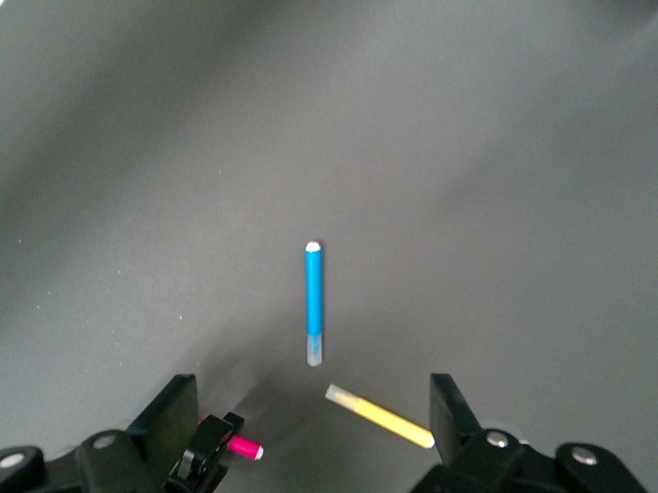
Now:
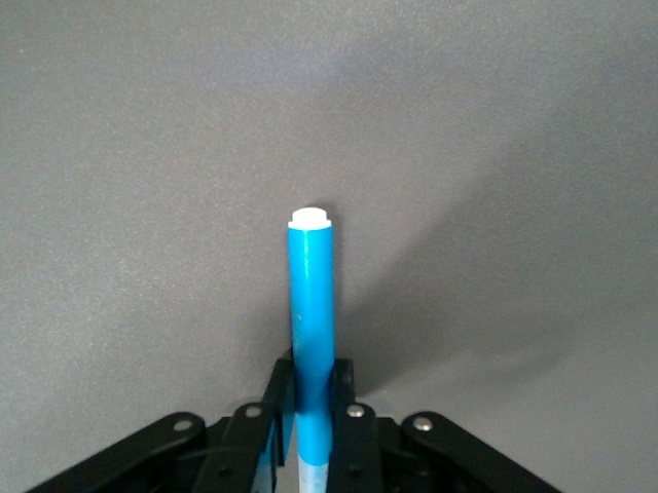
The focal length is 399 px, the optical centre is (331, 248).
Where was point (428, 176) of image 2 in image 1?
[353, 230]
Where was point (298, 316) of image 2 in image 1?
[308, 279]
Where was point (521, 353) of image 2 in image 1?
[393, 295]
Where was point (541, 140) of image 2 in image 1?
[393, 217]
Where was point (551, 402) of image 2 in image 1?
[406, 314]
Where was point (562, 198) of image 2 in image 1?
[403, 237]
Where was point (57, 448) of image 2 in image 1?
[221, 329]
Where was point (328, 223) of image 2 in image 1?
[318, 247]
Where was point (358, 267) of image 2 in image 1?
[330, 262]
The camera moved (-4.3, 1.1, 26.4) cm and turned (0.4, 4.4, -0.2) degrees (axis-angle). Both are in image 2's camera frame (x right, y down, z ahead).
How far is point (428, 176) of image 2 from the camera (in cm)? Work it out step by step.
In image 1: (353, 230)
Lens distortion: small
Corrected for the turn = (353, 230) rotated by (-0.4, -4.4, 0.2) degrees = (322, 233)
Shift in x = 322 - 428 = -106 px
Pixels from centre = 322 - 331 = -9 px
Depth = (focal length * move right - pixels from centre * move ahead) / shift = (399 * (-4.3) - (-9) * 26.4) / (-106) = (-1715.7 - (-237.6)) / (-106) = -1478.1 / (-106) = 13.9 cm
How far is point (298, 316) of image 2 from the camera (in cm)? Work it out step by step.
In image 1: (308, 279)
Lens distortion: small
Corrected for the turn = (308, 279) rotated by (-0.4, -4.4, 0.2) degrees = (277, 282)
Shift in y = 282 - 316 = -34 px
Pixels from centre = 282 - 248 = 34 px
Depth = (focal length * move down - pixels from centre * move ahead) / shift = (399 * 1.1 - 34 * 26.4) / (-34) = (438.9 - 897.6) / (-34) = -458.7 / (-34) = 13.5 cm
